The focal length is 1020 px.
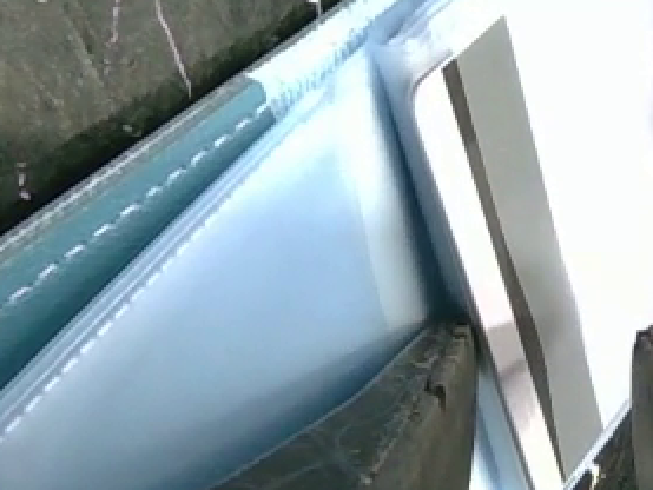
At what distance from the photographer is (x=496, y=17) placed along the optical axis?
0.408 ft

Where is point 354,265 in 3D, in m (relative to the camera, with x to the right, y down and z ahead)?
(0.004, 0.002, 0.121)

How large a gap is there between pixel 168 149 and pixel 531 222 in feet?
0.185

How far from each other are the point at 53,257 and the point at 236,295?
0.060 ft

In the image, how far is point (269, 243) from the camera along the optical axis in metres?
0.110

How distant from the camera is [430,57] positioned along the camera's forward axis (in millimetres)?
118

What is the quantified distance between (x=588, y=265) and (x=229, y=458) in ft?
0.232

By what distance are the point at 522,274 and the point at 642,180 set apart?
0.034m

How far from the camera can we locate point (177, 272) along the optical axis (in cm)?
10.0

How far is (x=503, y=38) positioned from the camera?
126mm

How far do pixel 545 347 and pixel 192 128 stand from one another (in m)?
0.071

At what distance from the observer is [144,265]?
0.322ft

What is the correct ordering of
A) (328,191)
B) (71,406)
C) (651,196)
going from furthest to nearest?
(651,196) > (328,191) > (71,406)

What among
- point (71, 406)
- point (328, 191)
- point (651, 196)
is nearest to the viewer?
point (71, 406)

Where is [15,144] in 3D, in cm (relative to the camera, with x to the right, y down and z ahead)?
(-2.7, -0.9, 9.9)

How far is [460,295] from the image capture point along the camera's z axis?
0.137m

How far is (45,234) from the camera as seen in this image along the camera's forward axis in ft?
0.321

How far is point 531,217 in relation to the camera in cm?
14.1

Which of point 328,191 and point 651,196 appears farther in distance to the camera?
point 651,196

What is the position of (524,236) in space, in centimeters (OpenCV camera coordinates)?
(2.8, -0.1, 14.1)

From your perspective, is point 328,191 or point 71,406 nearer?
point 71,406
